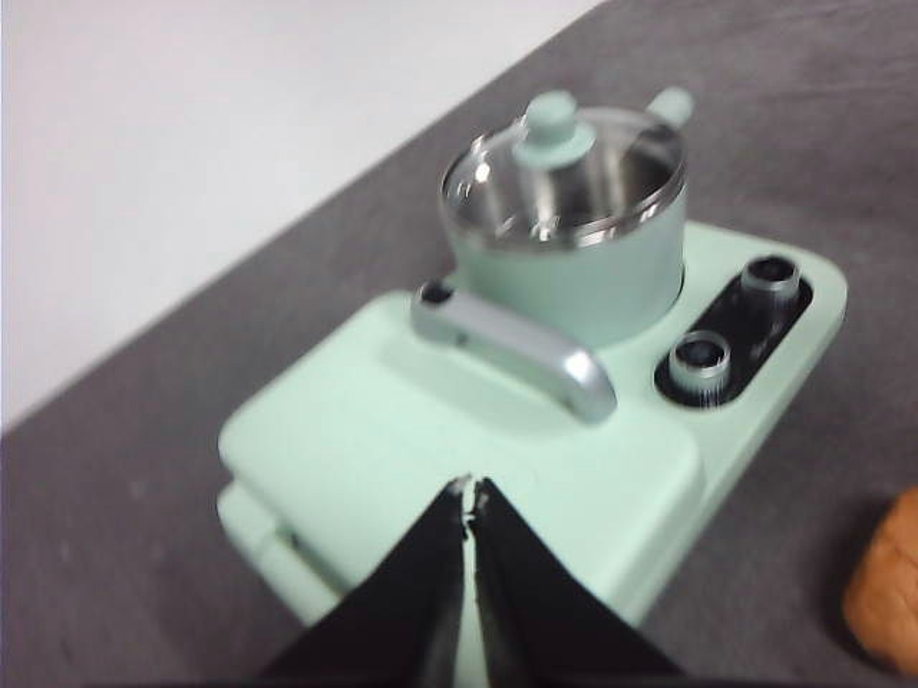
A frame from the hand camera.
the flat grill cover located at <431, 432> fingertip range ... 243mm.
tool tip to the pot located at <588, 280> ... 274mm.
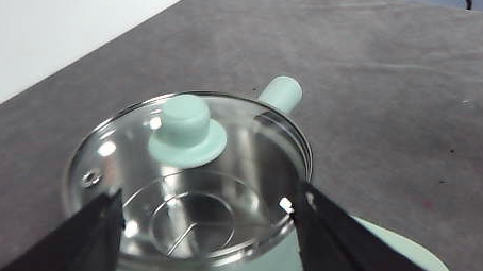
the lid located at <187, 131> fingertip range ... 164mm.
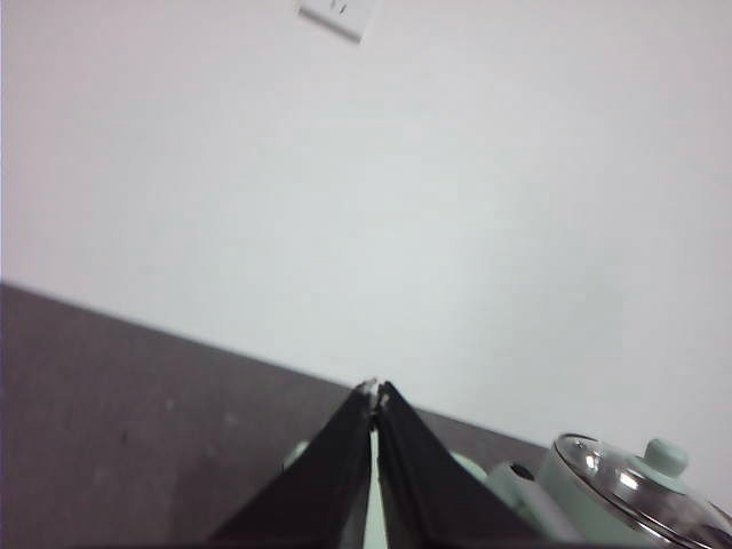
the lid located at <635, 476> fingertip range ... 396mm.
